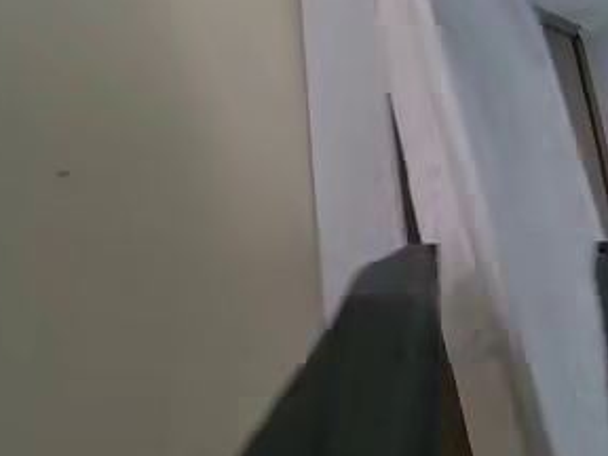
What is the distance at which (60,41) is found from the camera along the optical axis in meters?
0.129

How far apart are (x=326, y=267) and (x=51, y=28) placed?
0.182 ft

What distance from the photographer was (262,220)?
138mm

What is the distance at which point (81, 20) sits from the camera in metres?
0.132

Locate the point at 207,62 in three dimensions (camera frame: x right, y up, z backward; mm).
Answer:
(-16, 28, -144)

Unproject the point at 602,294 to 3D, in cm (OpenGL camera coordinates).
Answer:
(3.2, -0.7, -8.5)

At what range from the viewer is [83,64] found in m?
0.130

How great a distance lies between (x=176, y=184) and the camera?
131mm

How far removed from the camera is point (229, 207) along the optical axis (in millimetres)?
135

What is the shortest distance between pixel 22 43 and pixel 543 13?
0.425 feet

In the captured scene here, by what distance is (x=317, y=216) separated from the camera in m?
0.145

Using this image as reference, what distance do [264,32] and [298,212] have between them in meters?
0.035

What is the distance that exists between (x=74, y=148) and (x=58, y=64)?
14mm

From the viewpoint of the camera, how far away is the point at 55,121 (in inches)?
4.88

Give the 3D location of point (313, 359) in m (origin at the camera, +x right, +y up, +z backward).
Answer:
(0.001, -0.012, -0.076)

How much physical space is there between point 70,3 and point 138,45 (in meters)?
0.011

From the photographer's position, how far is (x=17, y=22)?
0.127 m
